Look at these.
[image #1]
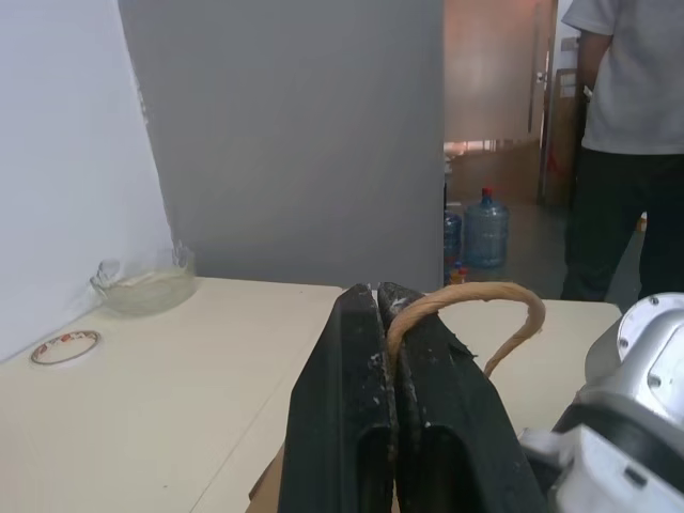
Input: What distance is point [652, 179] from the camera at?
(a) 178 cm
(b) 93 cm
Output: b
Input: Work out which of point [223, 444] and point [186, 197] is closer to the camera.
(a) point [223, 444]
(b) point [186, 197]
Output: a
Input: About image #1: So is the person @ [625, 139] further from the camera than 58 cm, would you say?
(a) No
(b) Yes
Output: b
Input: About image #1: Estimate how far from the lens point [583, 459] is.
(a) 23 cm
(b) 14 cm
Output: b
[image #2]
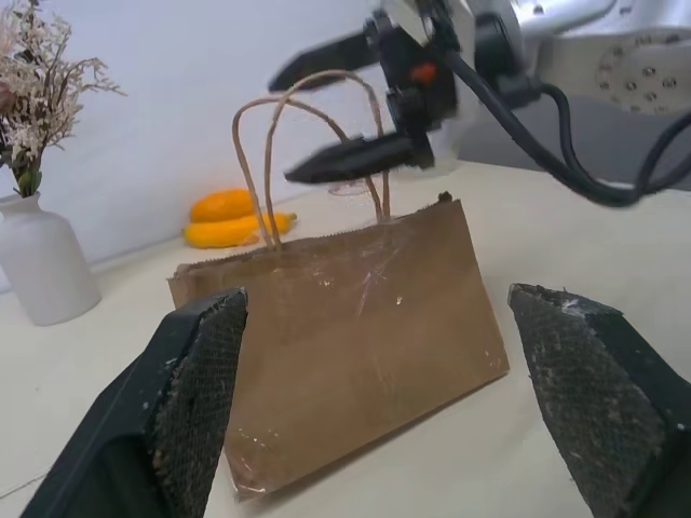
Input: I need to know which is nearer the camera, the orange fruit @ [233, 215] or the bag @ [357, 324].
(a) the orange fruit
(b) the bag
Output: b
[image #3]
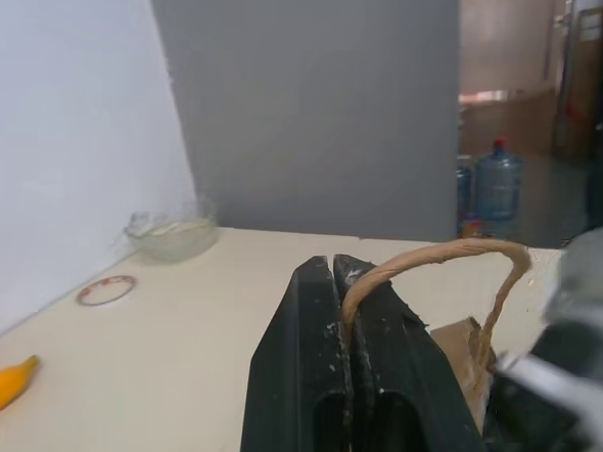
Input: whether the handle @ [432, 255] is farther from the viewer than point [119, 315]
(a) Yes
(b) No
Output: b
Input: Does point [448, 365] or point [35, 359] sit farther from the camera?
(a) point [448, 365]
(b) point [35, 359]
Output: b
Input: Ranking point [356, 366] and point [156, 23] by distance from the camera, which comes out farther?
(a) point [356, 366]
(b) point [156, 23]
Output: b
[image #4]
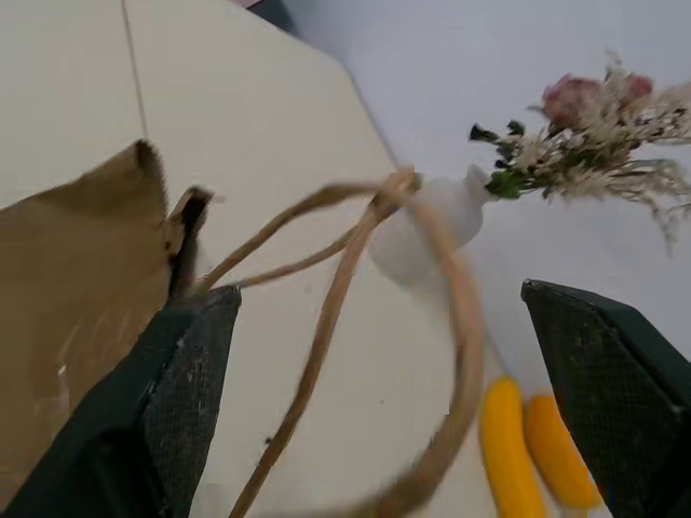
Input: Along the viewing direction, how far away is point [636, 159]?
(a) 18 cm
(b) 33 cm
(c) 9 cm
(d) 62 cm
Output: b
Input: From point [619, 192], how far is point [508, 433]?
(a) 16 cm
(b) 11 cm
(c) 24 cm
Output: c
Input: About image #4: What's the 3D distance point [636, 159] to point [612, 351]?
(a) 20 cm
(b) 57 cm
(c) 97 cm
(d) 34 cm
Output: d
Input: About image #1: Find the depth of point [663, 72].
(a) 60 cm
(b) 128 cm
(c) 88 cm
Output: c
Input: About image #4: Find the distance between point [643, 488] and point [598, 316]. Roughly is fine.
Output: 3 cm
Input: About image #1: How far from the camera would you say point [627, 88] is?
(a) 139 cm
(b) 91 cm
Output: b
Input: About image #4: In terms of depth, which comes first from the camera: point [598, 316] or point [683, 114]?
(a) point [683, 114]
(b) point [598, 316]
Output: b
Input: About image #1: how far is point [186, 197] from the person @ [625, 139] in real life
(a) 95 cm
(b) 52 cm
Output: a
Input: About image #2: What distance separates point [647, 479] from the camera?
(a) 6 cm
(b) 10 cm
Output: a
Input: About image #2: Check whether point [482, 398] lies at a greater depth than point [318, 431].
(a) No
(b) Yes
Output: b
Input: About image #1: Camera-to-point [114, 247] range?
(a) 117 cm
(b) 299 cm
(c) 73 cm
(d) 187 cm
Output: c
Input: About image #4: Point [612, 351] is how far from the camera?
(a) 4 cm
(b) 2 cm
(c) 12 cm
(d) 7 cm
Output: d
